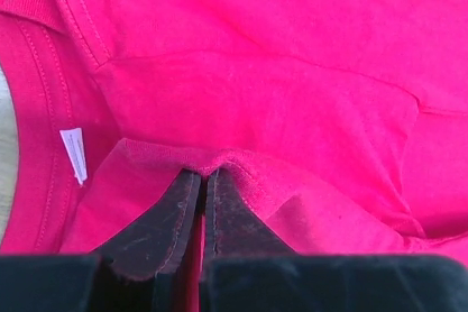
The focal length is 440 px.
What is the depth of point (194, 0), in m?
0.24
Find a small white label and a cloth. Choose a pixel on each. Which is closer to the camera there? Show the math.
Small white label: at (72, 138), depth ≈ 20.8 cm
Cloth: at (386, 110), depth ≈ 28.8 cm
Comparison: 20.8 < 28.8
Closer to the camera: small white label
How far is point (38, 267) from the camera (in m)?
0.03
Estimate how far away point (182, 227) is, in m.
0.09
